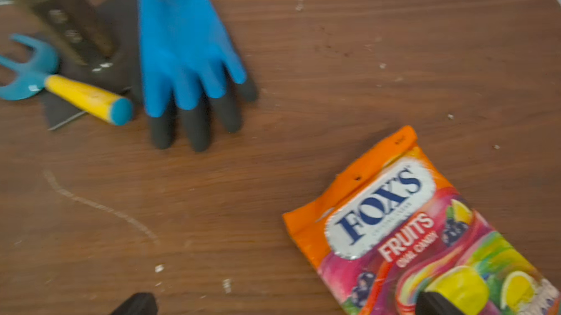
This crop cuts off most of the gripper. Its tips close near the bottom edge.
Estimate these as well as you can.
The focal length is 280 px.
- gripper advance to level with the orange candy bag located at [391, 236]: 10.2 centimeters
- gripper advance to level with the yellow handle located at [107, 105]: 19.0 centimeters
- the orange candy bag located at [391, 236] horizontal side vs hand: right
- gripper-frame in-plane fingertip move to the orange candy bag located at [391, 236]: right by 8.7 centimeters / down by 6.2 centimeters
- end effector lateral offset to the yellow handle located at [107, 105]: left by 16.0 centimeters
